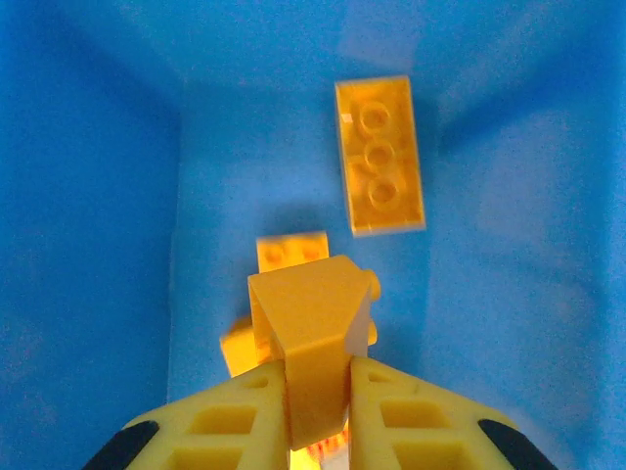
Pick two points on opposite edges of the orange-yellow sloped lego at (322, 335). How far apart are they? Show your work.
Actual span ~ 4.2 cm
Endpoints: (306, 263), (343, 427)
Span in pixels = sqrt((343 - 306)**2 + (427 - 263)**2) = 168 px
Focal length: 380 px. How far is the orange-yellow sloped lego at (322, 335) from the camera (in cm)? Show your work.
Depth = focal length * actual span / span in pixels = 380 * 4.2 / 168 = 9.5 cm
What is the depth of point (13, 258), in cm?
8.7
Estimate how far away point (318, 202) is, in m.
0.19
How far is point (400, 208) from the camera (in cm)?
16.5
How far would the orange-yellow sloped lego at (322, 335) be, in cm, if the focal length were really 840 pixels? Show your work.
Depth = focal length * actual span / span in pixels = 840 * 4.2 / 168 = 21.0 cm
